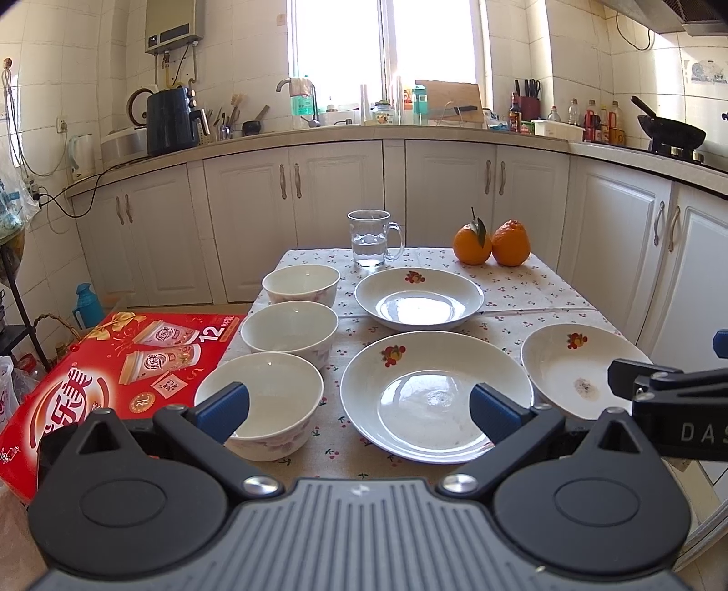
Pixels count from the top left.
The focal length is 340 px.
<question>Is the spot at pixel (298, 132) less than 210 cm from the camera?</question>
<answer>yes</answer>
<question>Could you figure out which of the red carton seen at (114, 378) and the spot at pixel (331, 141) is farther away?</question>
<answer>the spot at pixel (331, 141)</answer>
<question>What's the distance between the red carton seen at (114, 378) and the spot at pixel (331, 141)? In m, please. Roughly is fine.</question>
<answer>approximately 1.10 m</answer>
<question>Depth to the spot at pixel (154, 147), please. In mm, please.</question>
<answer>approximately 1171 mm</answer>
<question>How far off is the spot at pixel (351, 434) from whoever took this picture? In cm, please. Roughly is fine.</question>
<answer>approximately 29 cm</answer>
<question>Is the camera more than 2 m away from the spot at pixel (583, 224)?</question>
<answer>no</answer>
